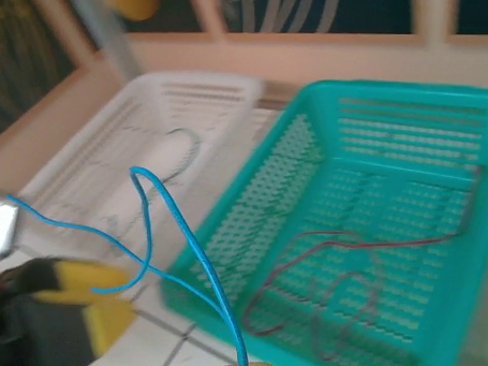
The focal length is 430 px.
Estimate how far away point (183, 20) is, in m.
0.724
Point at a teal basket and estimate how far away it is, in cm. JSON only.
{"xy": [383, 162], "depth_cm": 54.8}
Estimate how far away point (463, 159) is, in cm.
48.4
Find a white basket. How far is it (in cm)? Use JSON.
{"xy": [83, 187], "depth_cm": 68.6}
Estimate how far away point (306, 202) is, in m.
0.551
